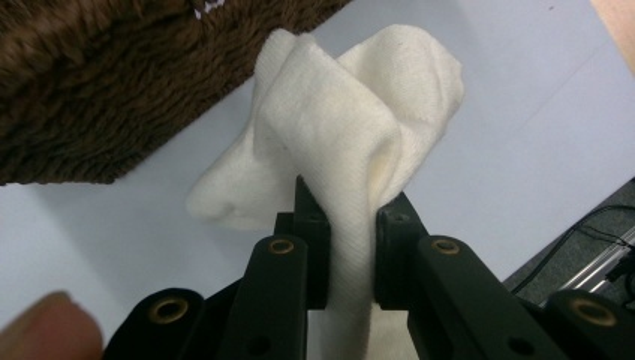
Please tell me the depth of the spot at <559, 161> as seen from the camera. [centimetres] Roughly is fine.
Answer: 22 cm.
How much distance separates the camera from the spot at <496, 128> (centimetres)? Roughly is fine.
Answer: 21 cm.
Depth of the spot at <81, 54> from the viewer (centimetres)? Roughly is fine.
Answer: 9 cm.
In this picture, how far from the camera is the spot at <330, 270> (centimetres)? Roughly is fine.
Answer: 9 cm.
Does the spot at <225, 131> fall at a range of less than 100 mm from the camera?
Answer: No.
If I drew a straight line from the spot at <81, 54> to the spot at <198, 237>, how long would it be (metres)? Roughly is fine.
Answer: 0.13 m.
